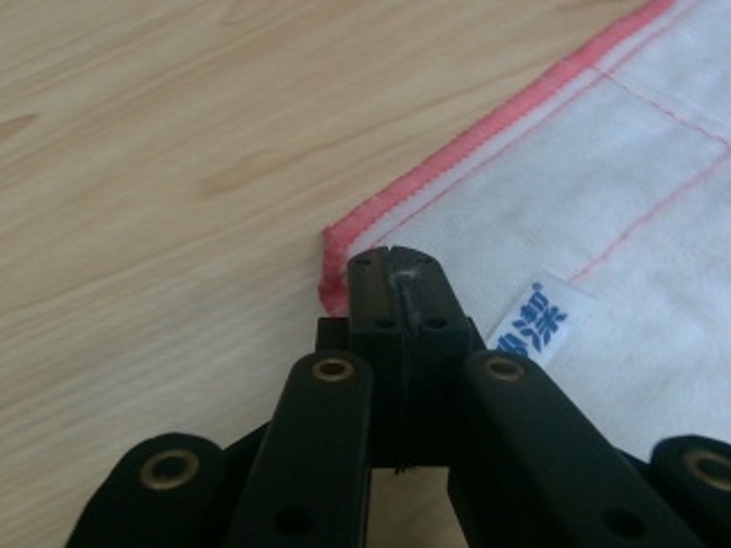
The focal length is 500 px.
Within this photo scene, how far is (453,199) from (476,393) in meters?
0.067

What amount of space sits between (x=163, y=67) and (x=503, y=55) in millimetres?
102

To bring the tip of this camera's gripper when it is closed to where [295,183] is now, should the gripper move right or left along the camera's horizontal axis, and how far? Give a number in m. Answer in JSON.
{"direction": "left", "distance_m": 0.023}

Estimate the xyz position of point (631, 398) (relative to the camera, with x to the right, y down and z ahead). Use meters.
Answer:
(0.055, 0.026, 0.105)

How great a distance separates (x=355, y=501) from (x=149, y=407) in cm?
7.6

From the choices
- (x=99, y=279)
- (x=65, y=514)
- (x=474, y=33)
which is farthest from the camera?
(x=474, y=33)

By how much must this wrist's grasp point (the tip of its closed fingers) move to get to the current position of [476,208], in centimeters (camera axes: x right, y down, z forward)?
(2.3, -1.8, 1.2)

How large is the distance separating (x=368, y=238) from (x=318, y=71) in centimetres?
5.7

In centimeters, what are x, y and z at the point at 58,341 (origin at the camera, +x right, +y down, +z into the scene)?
(-7.5, 1.6, 11.7)

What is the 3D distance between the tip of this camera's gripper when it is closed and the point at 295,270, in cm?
2.4

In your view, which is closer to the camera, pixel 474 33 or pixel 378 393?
pixel 378 393

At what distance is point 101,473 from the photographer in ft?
0.342

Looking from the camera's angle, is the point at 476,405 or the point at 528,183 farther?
the point at 528,183

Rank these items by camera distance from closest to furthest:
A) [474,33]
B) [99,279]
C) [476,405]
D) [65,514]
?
[476,405] < [65,514] < [99,279] < [474,33]

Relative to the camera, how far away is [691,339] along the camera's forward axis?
109 millimetres

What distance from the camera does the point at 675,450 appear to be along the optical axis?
60 mm

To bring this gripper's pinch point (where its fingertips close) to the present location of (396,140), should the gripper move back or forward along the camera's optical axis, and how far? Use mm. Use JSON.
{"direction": "forward", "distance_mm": 22}

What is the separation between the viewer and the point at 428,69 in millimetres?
143

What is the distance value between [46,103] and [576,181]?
15.5 centimetres

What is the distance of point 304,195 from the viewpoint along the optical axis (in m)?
0.129

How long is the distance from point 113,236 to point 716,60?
0.554 feet

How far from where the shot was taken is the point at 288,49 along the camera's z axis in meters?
0.150

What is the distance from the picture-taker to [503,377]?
0.072m

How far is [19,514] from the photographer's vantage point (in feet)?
0.334

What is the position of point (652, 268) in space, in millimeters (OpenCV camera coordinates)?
(65, -1, 116)

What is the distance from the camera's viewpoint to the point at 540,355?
0.359 ft
